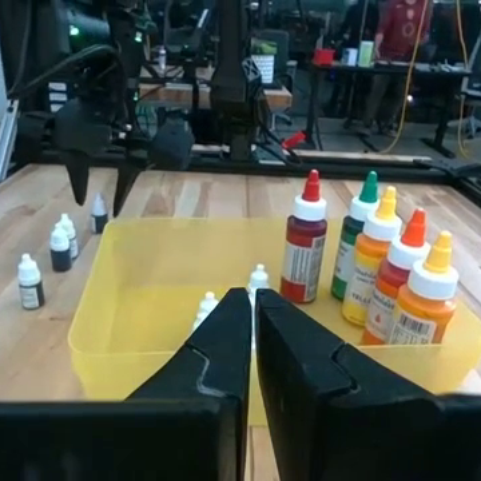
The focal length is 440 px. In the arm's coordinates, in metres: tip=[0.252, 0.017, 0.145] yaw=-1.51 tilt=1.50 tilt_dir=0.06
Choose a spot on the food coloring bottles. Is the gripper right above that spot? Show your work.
Food coloring bottles: pixel (368, 269)
Where the gripper would land: below the picture
Error right in the picture ≈ 0.110 m
Error up in the picture ≈ 0.214 m
Picture right, in the arm's axes = (cos(yaw), sin(yaw)) = (cos(-1.51), sin(-1.51)) = (0.061, -0.998)
Picture up, in the arm's axes = (-sin(yaw), cos(yaw)) = (0.998, 0.061)
Move = error right × picture right + error up × picture up = 0.110 × (0.061, -0.998) + 0.214 × (0.998, 0.061) = (0.220, -0.097) m
New position = tip + move = (0.252, 0.017) + (0.220, -0.097) = (0.472, -0.080) m
Distance to move = √(0.220² + (-0.097)²) = 0.240 m
Lined up (within 0.02 m)? 0.240 ≥ 0.02, so no
